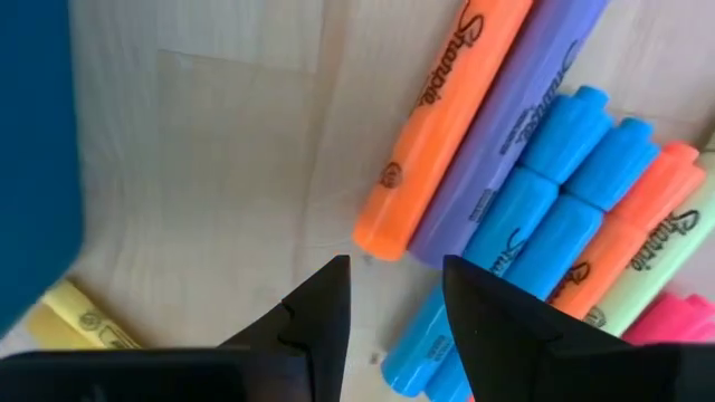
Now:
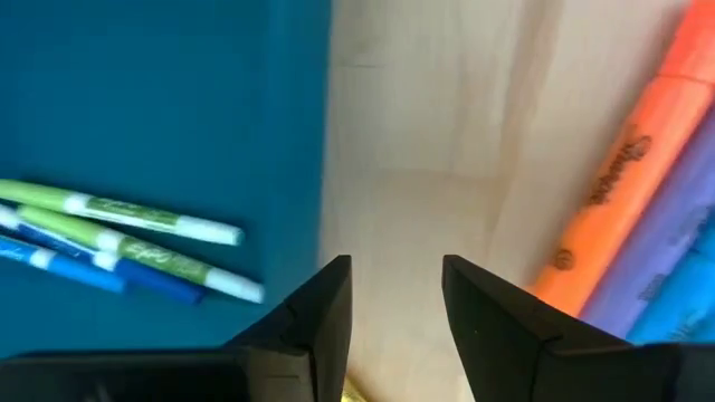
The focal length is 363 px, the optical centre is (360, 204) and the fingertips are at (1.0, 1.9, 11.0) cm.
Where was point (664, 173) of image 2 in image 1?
[498, 64]
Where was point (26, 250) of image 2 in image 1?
out of view
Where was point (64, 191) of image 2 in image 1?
out of view
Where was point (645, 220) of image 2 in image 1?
[477, 123]
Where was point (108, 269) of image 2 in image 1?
out of view
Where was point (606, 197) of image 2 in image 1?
[438, 93]
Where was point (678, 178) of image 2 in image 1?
[513, 68]
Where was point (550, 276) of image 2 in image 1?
[379, 196]
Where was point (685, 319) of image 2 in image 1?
[509, 240]
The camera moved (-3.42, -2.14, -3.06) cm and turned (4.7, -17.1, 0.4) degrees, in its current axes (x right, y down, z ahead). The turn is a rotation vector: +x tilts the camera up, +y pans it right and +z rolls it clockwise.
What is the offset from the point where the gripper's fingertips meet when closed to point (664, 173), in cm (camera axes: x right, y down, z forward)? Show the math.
In image 1: (498, 64)
Lens distortion: small
Without the rotation = (498, 64) rotated by (-4.7, 17.1, -0.4) degrees = (634, 74)
Parallax in y = 74 - 173 = -99 px
Pixels from centre = 74 - 204 = -130 px
Depth = (focal length * move down - pixels from centre * move ahead) / parallax = (363 * (-2.14) - (-130) * (-3.06)) / (-99) = (-776.82 - 397.8) / (-99) = -1174.62 / (-99) = 11.9 cm
Right of the camera = (x - centre x) * depth / focal length = (664 - 360) * 11.9 / 363 = 10.0 cm
Down from the camera = (y - centre y) * depth / focal length = (173 - 204) * 11.9 / 363 = -1.0 cm
Offset = (right, down, depth) - fingertips = (10.0, -1.0, 11.9) - (1.0, 1.9, 11.0) = (9.0, -2.9, 0.9) cm
Is that point where the fingertips would close? no
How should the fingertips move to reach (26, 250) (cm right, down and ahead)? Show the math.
In image 1: out of view, so can't triangulate
Depth by eye: about 20.3 cm
Right of the camera: about -19.0 cm
Down from the camera: about 2.6 cm
Offset = (right, down, depth) - fingertips = (-19.0, 2.6, 20.3) - (1.0, 1.9, 11.0) = (-20.0, 0.7, 9.3) cm
Is that point where the fingertips would close? no
